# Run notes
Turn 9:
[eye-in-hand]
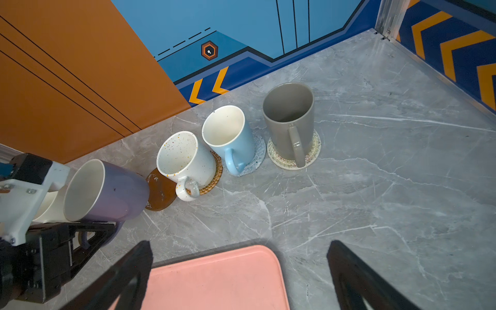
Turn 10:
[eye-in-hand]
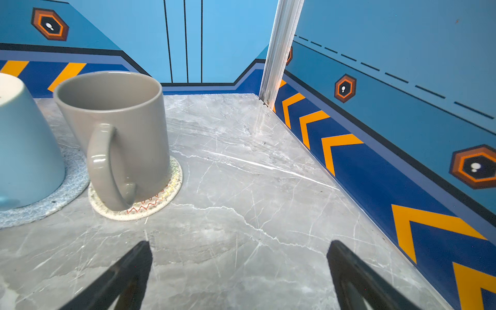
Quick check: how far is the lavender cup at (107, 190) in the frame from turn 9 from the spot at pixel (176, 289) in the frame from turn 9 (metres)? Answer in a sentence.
A straight line from the lavender cup at (107, 190) in the frame from turn 9 to the spot at pixel (176, 289) in the frame from turn 9 would be 0.196 m long.

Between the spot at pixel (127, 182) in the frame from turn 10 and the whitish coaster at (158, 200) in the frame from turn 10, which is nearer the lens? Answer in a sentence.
The whitish coaster at (158, 200) in the frame from turn 10 and the spot at pixel (127, 182) in the frame from turn 10 differ in depth, and the closer of them is the spot at pixel (127, 182) in the frame from turn 10.

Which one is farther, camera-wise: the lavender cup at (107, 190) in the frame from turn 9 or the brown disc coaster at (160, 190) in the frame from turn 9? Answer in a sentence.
Of the pair the lavender cup at (107, 190) in the frame from turn 9 and the brown disc coaster at (160, 190) in the frame from turn 9, the one farther out is the brown disc coaster.

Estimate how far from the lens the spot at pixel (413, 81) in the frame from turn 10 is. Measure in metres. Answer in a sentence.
Measured from the camera, the spot at pixel (413, 81) in the frame from turn 10 is 0.237 m away.

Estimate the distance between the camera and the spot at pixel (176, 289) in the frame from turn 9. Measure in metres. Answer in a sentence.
Measured from the camera, the spot at pixel (176, 289) in the frame from turn 9 is 0.305 m away.

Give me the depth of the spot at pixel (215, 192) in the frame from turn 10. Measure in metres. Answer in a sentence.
The spot at pixel (215, 192) in the frame from turn 10 is at a depth of 0.240 m.

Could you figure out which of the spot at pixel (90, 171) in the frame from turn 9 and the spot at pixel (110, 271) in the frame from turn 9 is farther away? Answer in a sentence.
Of the spot at pixel (90, 171) in the frame from turn 9 and the spot at pixel (110, 271) in the frame from turn 9, the more distant from the viewpoint is the spot at pixel (90, 171) in the frame from turn 9.

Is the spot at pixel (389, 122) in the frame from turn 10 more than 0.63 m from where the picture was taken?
No.

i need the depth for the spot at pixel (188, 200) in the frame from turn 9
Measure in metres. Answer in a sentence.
As far as I can tell, the spot at pixel (188, 200) in the frame from turn 9 is 0.303 m from the camera.

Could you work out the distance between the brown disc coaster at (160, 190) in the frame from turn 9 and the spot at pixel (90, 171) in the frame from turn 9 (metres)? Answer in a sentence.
The segment joining the brown disc coaster at (160, 190) in the frame from turn 9 and the spot at pixel (90, 171) in the frame from turn 9 has a length of 0.145 m.

